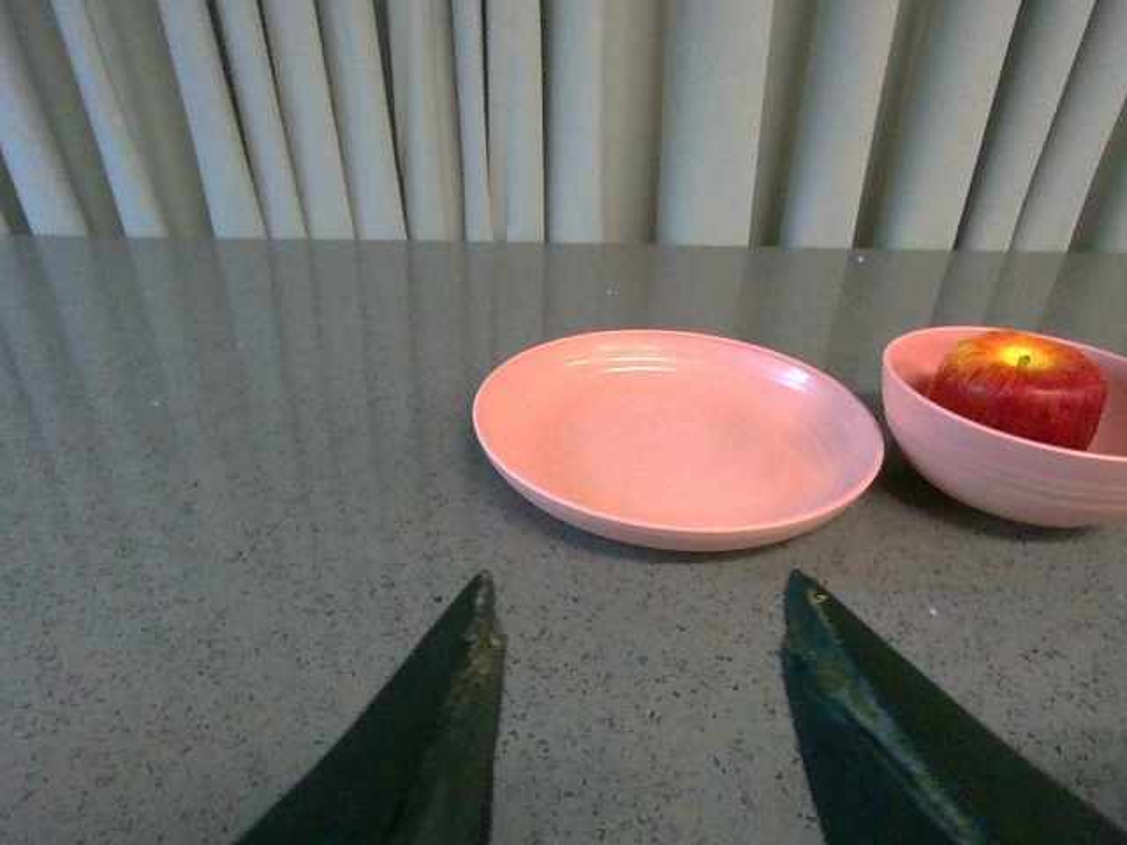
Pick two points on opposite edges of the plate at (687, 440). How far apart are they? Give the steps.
Physical size ≈ 18.4 cm
Edges: (473, 415), (879, 466)
Size in pixels = √((879 - 473)² + (466 - 415)²) = 409 px
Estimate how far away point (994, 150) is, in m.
0.679
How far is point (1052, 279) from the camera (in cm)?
64.8
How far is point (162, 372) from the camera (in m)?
0.438
